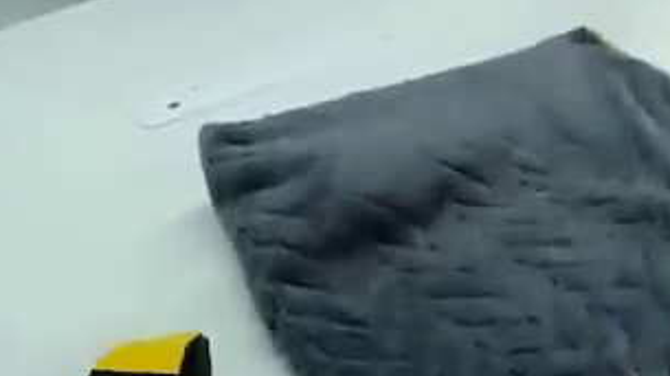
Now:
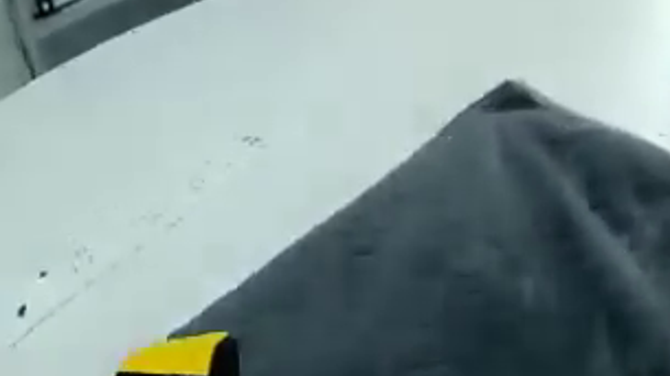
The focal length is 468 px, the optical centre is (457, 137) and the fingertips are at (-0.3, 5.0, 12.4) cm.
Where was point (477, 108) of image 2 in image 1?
[554, 41]
